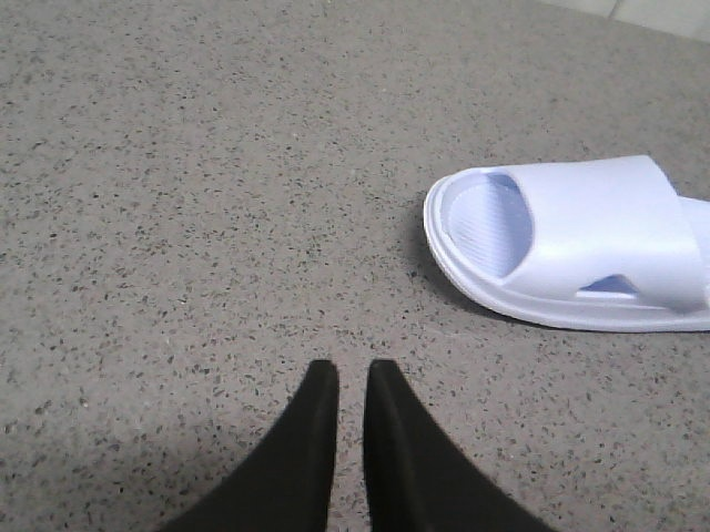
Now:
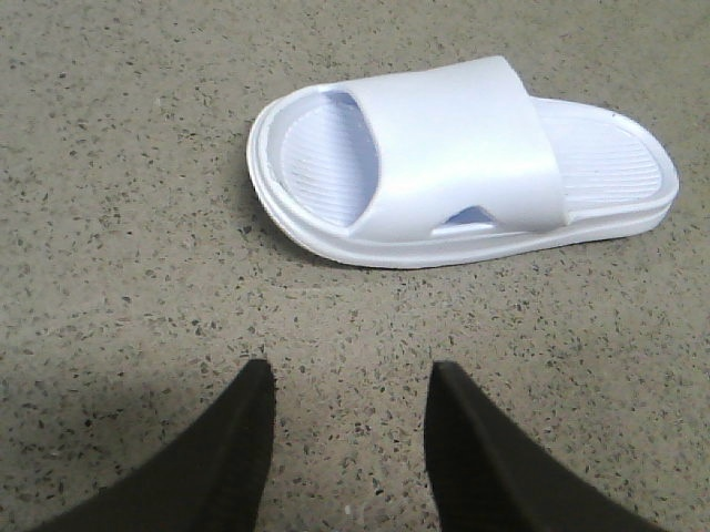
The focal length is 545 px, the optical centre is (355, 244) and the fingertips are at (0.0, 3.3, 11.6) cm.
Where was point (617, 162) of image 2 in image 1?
out of view
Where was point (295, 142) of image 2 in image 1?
[459, 208]
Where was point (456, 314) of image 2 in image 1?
[594, 374]
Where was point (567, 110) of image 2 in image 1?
[709, 209]
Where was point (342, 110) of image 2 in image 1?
[498, 189]
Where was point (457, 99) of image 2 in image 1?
[605, 185]
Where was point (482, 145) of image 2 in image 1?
[627, 223]
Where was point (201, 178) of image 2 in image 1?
[380, 231]
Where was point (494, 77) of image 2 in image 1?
[641, 171]
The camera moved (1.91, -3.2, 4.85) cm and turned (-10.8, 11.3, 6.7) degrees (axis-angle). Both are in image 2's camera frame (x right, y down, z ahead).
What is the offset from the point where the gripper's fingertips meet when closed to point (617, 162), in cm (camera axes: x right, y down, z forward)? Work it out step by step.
In image 1: out of view, so can't triangulate
Depth ≈ 29.8 cm
Right of the camera ≈ 14.1 cm
Down from the camera ≈ -4.4 cm
From the fingertips = (right, down, depth) − fingertips = (14.1, -4.4, 29.8) − (0.0, 3.3, 11.6) = (14.1, -7.7, 18.2) cm
Is that point where the fingertips would close? no
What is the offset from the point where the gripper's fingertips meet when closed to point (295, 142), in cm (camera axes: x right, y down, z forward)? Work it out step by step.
In image 1: (459, 208)
Lens distortion: small
Corrected for the turn = (459, 208) rotated by (10.8, -11.3, -6.7) degrees = (341, 98)
Shift in x = 341 − 295 = 46 px
Pixels from centre = 341 − 355 = -14 px
Depth = (focal length × move right − pixels from centre × move ahead) ÷ shift = (545 × 1.91 − (-14) × 4.85) ÷ 46 = (1040.95 − (-67.9)) ÷ 46 = 1108.85 ÷ 46 = 24.1 cm
Right of the camera = (x − centre x) × depth ÷ focal length = (295 − 355) × 24.1 ÷ 545 = -2.7 cm
Down from the camera = (y − centre y) × depth ÷ focal length = (142 − 244) × 24.1 ÷ 545 = -4.5 cm
From the fingertips = (right, down, depth) − fingertips = (-2.7, -4.5, 24.1) − (0.0, 3.3, 11.6) = (-2.7, -7.8, 12.5) cm
Is that point where the fingertips would close? no
